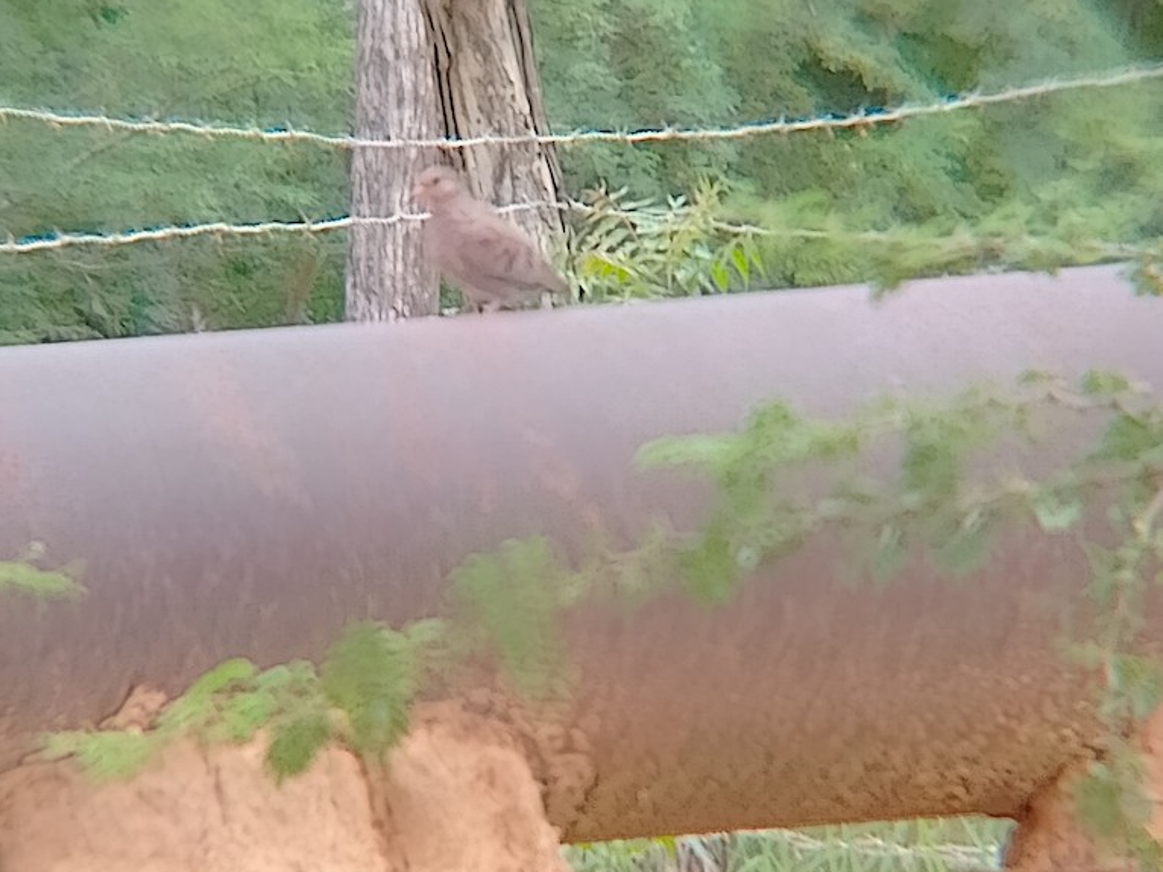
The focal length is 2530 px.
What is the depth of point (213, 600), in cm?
157.3
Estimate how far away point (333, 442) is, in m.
1.600
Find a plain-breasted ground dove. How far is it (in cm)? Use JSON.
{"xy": [480, 245], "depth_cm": 213.2}
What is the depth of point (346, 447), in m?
1.598
